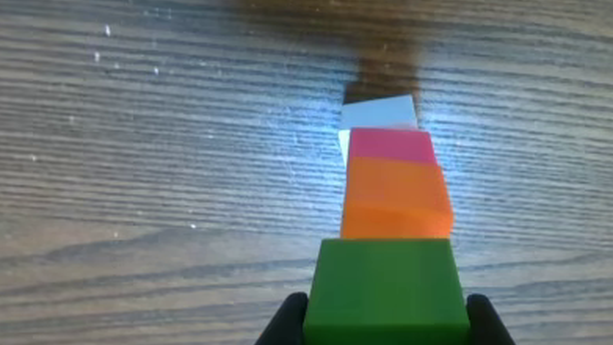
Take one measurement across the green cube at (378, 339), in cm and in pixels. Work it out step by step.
True size ≈ 2.6 cm
Edge pixels: (306, 339), (466, 339)
Size in pixels = 466 - 306 = 160 px
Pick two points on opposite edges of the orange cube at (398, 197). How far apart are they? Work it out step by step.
True size ≈ 2.5 cm
Edge pixels: (345, 197), (447, 197)
Size in pixels = 447 - 345 = 102 px
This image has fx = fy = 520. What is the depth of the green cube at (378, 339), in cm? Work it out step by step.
Depth = focal length × true size / size in pixels = 520 × 2.6 / 160 = 8.4 cm
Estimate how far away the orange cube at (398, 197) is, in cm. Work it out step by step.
Depth = focal length × true size / size in pixels = 520 × 2.5 / 102 = 12.7 cm
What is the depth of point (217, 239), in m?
0.21
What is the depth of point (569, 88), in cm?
18.6
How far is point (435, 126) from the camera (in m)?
0.19
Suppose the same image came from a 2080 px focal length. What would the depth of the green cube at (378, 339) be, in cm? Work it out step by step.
Depth = focal length × true size / size in pixels = 2080 × 2.6 / 160 = 33.8 cm
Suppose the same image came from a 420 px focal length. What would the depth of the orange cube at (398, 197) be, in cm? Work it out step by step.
Depth = focal length × true size / size in pixels = 420 × 2.5 / 102 = 10.3 cm
